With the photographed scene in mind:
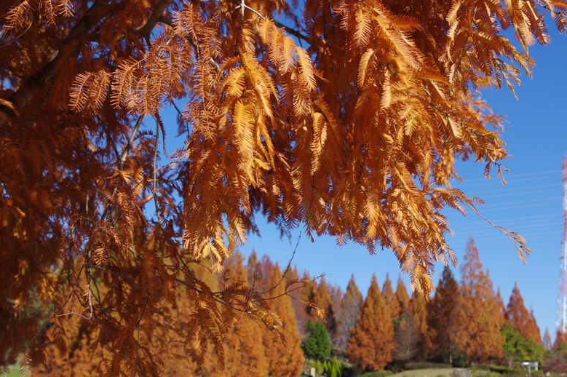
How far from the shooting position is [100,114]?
2835 millimetres

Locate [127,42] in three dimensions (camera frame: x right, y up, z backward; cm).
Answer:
(-73, 68, -241)

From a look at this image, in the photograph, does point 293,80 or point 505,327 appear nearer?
point 293,80

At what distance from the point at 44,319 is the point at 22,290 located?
0.65 meters

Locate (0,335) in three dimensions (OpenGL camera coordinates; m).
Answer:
(-2.17, -1.13, -3.88)

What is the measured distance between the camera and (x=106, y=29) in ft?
7.45

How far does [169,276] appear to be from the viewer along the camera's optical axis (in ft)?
6.88

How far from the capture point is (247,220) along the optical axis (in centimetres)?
304

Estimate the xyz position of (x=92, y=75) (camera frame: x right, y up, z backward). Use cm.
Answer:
(-76, 45, -204)

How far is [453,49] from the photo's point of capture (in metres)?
1.93

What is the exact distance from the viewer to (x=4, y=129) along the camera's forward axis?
277 cm

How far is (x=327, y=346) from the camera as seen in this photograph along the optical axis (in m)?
36.9

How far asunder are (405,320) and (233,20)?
36994mm

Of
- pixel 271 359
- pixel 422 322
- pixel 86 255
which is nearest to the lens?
pixel 86 255

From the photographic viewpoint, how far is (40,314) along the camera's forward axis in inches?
153

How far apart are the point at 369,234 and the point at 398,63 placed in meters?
0.62

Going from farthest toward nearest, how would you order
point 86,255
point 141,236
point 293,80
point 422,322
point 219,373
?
1. point 422,322
2. point 219,373
3. point 141,236
4. point 86,255
5. point 293,80

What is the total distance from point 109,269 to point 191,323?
526mm

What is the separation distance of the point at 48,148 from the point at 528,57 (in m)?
2.17

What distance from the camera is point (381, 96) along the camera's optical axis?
158 cm

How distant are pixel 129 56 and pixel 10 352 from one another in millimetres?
2838

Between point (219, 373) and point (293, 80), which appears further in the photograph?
point (219, 373)
